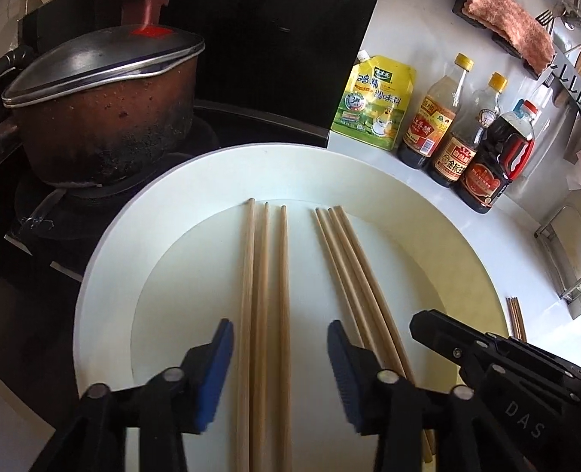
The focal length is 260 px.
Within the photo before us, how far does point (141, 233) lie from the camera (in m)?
0.15

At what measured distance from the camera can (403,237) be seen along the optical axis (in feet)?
0.82

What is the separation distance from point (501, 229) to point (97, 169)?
669mm

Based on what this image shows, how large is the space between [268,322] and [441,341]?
0.11 metres

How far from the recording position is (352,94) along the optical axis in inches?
16.48

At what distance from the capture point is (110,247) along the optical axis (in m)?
0.12

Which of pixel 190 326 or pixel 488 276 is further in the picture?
pixel 488 276

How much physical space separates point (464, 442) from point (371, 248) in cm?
20.6

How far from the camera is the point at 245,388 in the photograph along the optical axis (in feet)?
0.44

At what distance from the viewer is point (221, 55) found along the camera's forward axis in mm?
355

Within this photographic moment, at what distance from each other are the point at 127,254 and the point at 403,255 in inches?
9.38

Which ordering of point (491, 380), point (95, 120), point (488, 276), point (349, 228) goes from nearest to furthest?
point (491, 380), point (95, 120), point (488, 276), point (349, 228)

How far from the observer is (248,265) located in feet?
0.63

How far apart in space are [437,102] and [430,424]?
0.47 meters

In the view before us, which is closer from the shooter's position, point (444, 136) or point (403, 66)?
point (403, 66)

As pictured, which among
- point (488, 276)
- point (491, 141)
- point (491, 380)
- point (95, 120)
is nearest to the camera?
point (491, 380)

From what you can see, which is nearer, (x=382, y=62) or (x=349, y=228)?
(x=349, y=228)

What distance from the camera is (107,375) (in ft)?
0.30

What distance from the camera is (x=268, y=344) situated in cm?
16.0

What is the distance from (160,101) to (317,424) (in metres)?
0.25

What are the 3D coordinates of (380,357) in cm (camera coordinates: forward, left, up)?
(17.0, -6.7, -8.8)

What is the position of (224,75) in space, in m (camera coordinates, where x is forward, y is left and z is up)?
(0.383, 0.109, 0.279)

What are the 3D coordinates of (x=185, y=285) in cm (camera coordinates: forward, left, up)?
(17.2, 7.4, -3.4)
